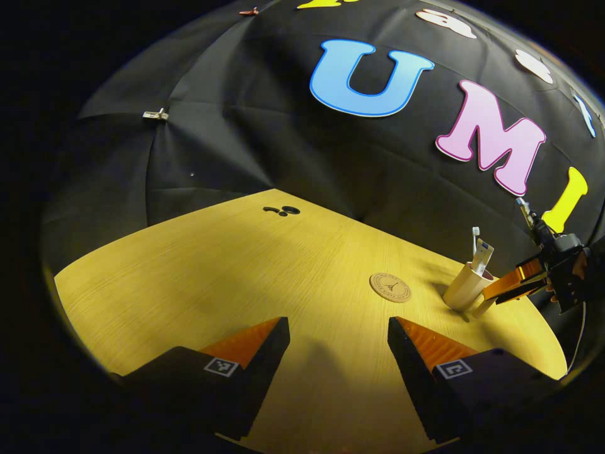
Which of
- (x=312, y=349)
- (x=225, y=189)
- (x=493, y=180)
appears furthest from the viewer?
(x=225, y=189)

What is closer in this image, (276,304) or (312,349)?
(312,349)

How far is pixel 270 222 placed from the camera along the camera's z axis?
1.495 ft

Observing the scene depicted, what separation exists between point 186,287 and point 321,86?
0.60 m

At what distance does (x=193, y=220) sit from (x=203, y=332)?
0.879 feet

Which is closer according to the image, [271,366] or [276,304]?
[271,366]

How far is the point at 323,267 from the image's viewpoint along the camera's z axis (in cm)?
34.5

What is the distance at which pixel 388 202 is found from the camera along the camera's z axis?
555 mm

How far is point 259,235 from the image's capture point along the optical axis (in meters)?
0.39

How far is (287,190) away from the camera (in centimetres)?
66.8

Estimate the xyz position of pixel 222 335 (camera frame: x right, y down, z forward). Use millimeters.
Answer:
(-91, 126, 174)

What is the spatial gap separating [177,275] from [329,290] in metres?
0.22

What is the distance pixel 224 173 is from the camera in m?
0.63

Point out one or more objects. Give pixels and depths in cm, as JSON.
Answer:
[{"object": "cup", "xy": [465, 289], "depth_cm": 27.2}]

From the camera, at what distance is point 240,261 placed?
0.991ft

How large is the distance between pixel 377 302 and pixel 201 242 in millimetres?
309

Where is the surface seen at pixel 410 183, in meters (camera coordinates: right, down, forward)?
(0.296, -0.144, 0.495)

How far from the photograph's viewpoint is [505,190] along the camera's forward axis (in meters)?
0.36
